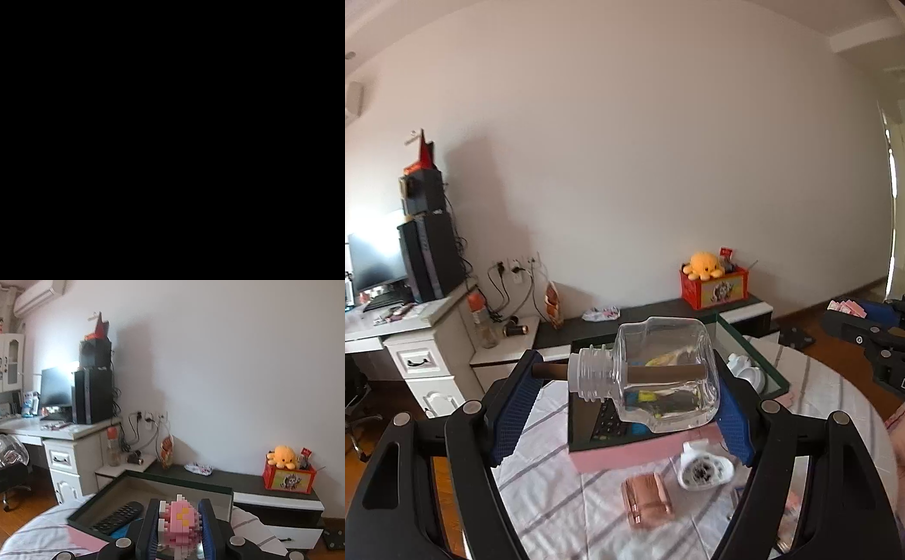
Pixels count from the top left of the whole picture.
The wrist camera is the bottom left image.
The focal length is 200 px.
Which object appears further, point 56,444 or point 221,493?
point 56,444

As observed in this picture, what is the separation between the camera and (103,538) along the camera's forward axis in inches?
10.09

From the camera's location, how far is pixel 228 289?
1.159 m

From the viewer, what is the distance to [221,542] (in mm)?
65

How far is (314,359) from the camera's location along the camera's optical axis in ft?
3.474

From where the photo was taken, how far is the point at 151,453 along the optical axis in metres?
1.467

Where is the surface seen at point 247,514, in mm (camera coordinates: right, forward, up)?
(173, 393, -210)

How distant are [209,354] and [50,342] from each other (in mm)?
1571

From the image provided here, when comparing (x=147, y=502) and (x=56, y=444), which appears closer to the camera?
(x=147, y=502)

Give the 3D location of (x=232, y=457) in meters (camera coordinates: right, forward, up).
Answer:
(0.418, 1.317, -0.252)

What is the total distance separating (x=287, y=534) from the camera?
87.9 cm

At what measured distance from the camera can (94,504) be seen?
0.359m

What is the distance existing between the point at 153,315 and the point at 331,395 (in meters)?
1.384

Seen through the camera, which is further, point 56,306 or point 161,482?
point 56,306

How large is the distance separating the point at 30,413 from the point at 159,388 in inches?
58.12

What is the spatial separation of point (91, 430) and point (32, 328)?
174.4cm

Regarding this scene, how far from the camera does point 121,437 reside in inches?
58.59

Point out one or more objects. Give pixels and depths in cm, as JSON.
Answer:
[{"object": "black remote", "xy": [117, 517], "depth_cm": 35.3}, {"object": "desk", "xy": [60, 434], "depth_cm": 104.7}]
